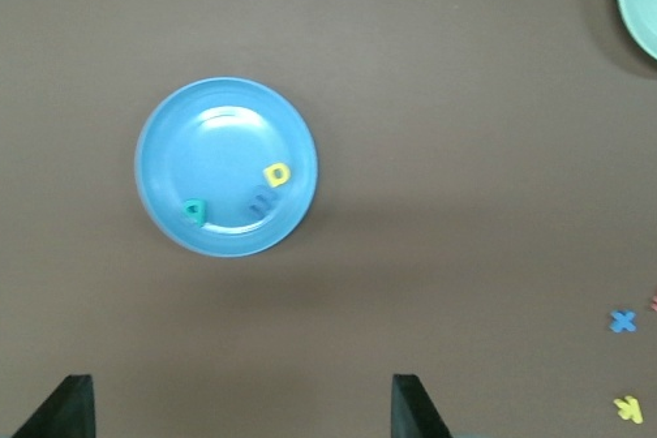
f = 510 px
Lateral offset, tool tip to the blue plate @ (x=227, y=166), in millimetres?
Estimate: 45mm to the left.
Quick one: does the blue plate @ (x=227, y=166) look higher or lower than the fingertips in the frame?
In the frame, the blue plate @ (x=227, y=166) appears higher than the fingertips.
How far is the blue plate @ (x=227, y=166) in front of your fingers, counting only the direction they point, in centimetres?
41.0cm or so.
